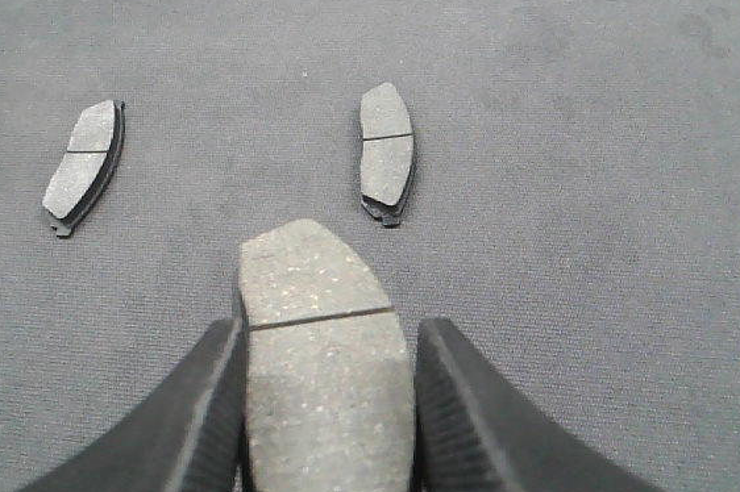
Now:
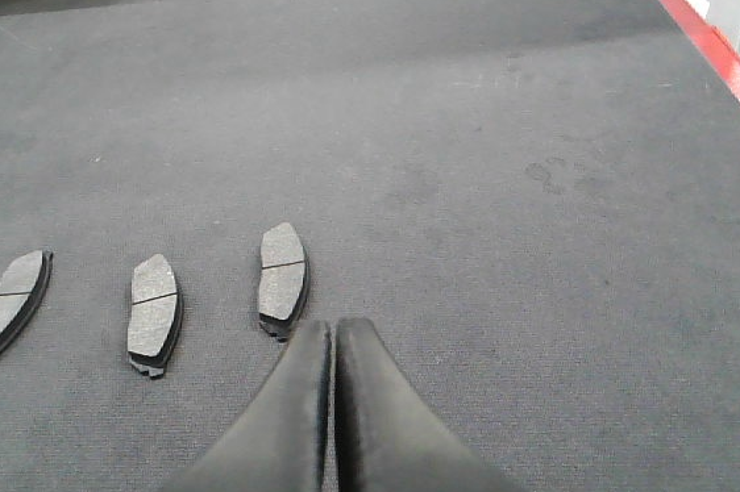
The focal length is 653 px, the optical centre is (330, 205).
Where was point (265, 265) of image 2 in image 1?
[366, 135]
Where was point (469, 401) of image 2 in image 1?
[604, 314]
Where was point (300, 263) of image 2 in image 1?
[408, 137]
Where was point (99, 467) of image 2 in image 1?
hidden
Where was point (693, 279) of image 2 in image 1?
out of view
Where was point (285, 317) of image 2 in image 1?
[392, 203]
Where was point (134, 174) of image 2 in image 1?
[204, 5]
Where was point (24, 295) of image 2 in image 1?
[100, 154]
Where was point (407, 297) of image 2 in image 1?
[532, 184]
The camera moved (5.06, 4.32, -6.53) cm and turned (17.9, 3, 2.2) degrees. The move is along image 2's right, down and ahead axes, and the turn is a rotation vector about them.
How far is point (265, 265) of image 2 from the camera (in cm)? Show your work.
Same point in image 1: (366, 135)
Lens distortion: small
Corrected for the turn = (366, 135) rotated by (-17.9, -3, -2.2) degrees = (333, 340)
Shift in y = 340 - 265 = 75 px
Pixels from centre = 340 - 205 = 135 px
Depth = (focal length * move down - pixels from centre * move ahead) / shift = (653 * 4.32 - 135 * (-6.53)) / 75 = (2820.96 - (-881.55)) / 75 = 3702.51 / 75 = 49.4 cm
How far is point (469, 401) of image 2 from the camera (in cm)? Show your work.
Same point in image 1: (604, 314)
Lens distortion: small
Corrected for the turn = (604, 314) rotated by (-17.9, -3, -2.2) degrees = (599, 526)
Shift in x = 599 - 469 = 130 px
Pixels from centre = 599 - 330 = 269 px
Depth = (focal length * move right - pixels from centre * move ahead) / shift = (653 * 5.06 - 269 * (-6.53)) / 130 = (3304.18 - (-1756.57)) / 130 = 5060.75 / 130 = 38.9 cm
